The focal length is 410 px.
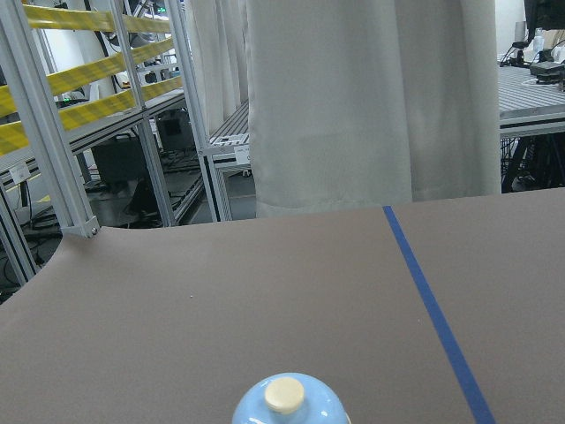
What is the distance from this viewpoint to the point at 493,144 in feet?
3.130

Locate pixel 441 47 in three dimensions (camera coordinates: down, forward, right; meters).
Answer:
(-0.391, 0.961, 0.374)

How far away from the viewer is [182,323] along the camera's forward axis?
0.351 m

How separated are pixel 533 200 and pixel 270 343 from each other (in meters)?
0.355

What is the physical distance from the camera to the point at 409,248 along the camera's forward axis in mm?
411

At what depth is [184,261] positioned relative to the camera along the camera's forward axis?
0.456m

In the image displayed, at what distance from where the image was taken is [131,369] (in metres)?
0.306

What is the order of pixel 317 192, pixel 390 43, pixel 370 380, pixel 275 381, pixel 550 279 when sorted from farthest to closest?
pixel 317 192 → pixel 390 43 → pixel 550 279 → pixel 370 380 → pixel 275 381

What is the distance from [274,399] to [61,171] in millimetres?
417

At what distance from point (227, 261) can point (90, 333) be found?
14.7cm

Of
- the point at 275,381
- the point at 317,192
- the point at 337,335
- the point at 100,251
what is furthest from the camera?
the point at 317,192

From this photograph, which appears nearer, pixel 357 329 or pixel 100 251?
pixel 357 329

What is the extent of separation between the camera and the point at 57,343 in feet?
1.144

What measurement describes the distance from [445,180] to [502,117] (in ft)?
0.676

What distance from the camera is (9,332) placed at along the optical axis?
1.219ft

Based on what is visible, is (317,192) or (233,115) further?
(233,115)

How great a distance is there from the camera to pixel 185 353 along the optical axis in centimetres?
31.5

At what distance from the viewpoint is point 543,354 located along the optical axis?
262mm

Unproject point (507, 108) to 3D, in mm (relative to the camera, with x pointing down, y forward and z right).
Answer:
(-270, 1045, 574)

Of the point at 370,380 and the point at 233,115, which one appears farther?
the point at 233,115

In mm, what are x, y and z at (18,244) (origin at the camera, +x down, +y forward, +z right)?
(100, 1339, -863)

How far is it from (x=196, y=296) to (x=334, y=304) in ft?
0.432

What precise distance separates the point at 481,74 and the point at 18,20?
86.5cm
